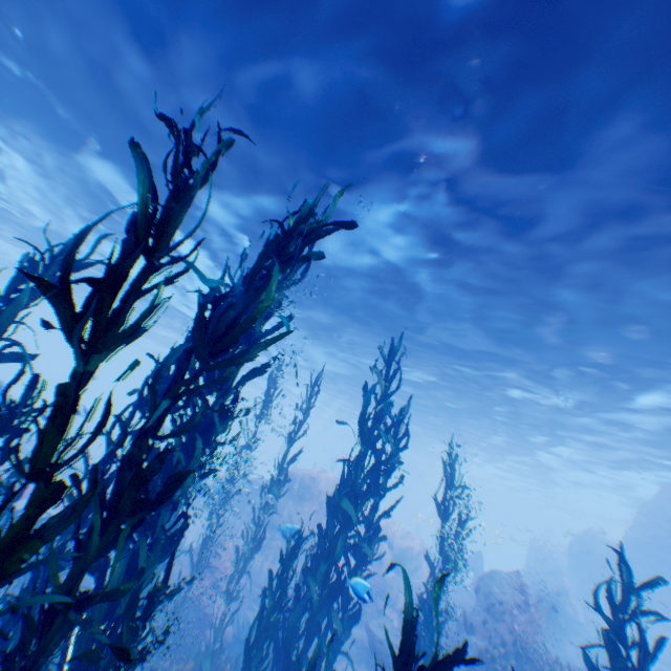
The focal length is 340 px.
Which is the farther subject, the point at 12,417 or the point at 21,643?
the point at 12,417

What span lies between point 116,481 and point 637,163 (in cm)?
938

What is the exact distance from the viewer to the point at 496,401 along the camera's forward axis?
2025 cm

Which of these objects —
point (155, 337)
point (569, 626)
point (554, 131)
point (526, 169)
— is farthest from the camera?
point (155, 337)

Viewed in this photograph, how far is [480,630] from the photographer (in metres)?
11.2

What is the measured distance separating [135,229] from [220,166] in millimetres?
9213

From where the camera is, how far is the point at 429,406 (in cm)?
2644

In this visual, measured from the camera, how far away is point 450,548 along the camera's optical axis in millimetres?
7875

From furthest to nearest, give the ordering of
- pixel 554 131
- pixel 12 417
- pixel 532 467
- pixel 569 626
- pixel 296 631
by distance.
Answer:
pixel 532 467, pixel 569 626, pixel 554 131, pixel 296 631, pixel 12 417

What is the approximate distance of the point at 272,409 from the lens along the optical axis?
7019 centimetres

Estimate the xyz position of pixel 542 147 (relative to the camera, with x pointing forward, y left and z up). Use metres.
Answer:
(6.62, -4.09, 3.71)

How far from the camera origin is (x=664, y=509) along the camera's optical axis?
21.9 m

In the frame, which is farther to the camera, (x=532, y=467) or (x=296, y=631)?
(x=532, y=467)

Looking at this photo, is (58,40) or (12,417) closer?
(12,417)

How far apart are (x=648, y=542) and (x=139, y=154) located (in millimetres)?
32691

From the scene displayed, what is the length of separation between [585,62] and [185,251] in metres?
15.8

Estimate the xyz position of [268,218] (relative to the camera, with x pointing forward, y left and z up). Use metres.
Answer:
(11.72, 2.33, 4.08)

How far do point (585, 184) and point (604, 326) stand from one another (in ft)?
19.3

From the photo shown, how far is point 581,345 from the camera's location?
39.9 feet

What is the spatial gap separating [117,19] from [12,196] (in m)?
16.0

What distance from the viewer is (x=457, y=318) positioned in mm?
13352

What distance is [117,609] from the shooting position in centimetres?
384

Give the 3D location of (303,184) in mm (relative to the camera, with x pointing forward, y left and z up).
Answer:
(9688, 923, 4375)
